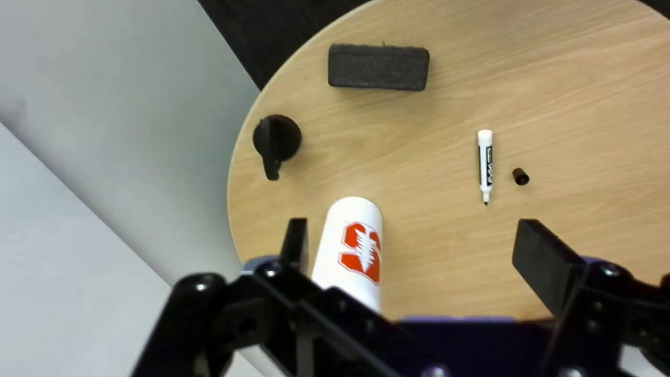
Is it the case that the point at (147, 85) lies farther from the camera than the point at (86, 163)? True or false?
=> True.
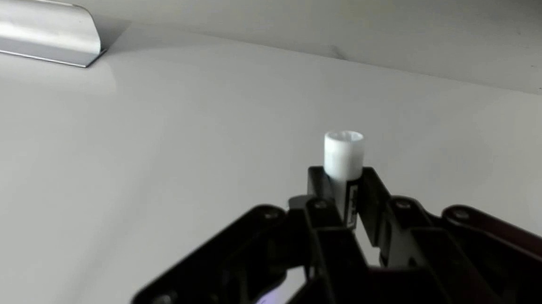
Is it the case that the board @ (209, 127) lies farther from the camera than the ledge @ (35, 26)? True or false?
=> False.
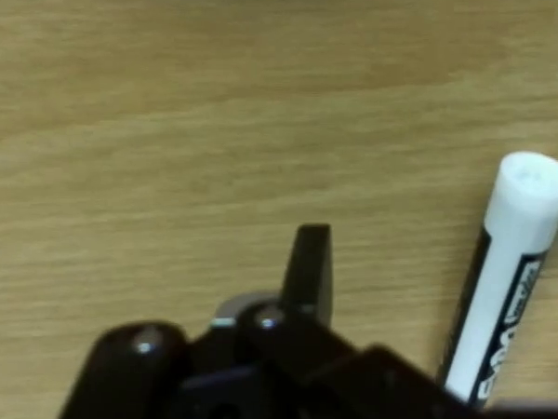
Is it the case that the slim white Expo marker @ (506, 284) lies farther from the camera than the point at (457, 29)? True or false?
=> True.
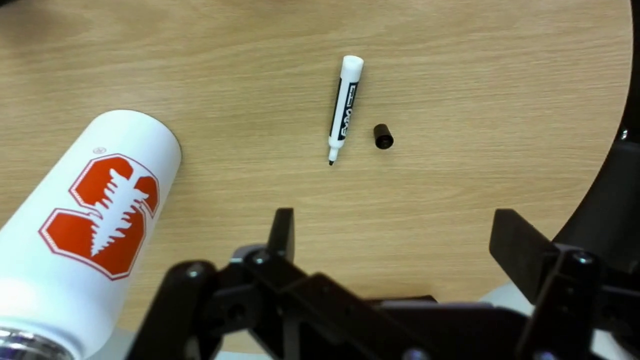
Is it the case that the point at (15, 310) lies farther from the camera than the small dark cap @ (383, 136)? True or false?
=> False.
